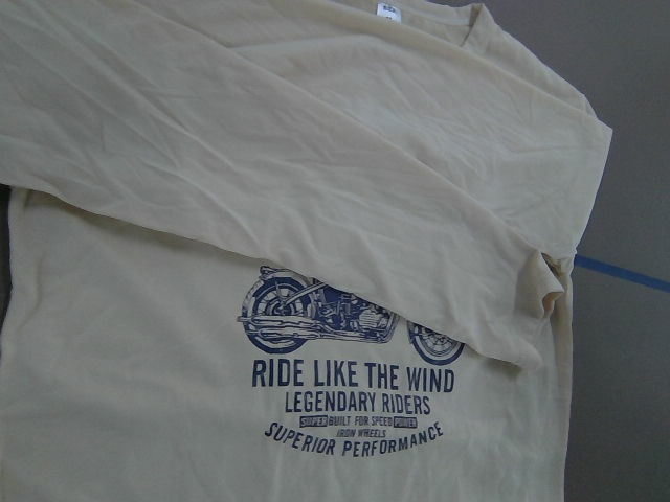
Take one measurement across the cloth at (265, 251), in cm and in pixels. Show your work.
Physical size ≈ 40.7 cm
Opposite edges: (12, 251), (574, 251)
Size in pixels = 574 − 12 = 562 px
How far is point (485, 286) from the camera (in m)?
0.39
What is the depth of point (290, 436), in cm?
30.9
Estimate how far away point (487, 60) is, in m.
0.41
